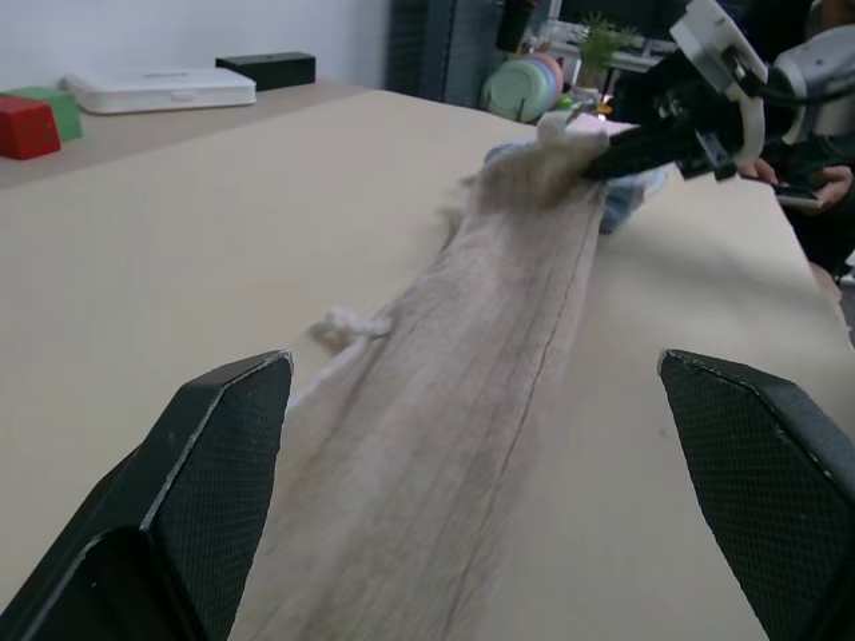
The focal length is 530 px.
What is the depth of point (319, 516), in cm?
17.1
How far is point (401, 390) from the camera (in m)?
0.226
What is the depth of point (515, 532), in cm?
18.2
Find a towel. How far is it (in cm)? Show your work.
Pixel: (468, 402)
Edges: (333, 359), (529, 424)
Span in the image = √((529 - 333)² + (424 - 359)²) = 206 px
Real span ≈ 9.2 cm
Distance from the camera = focal length · real span / span in the image = 530 · 9.2 / 206 = 23.7 cm
